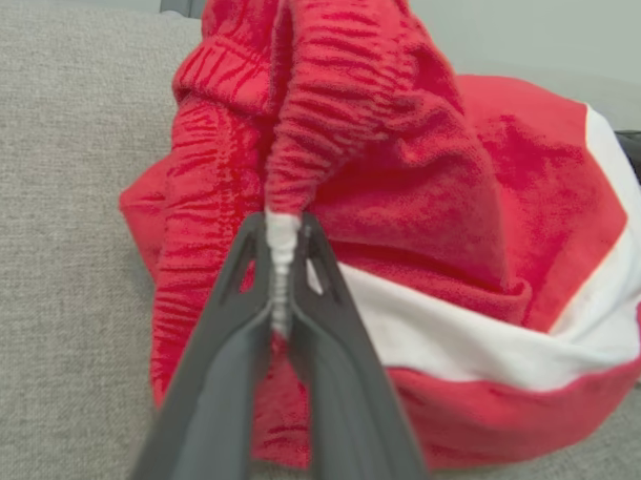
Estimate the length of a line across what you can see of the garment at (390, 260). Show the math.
True size ≈ 13.1 cm
Endpoints: (171, 139), (627, 392)
Apparent size = √((627 − 171)² + (392 − 139)²) = 521 px
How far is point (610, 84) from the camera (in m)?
0.47
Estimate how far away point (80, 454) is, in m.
0.12
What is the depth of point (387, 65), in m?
0.09
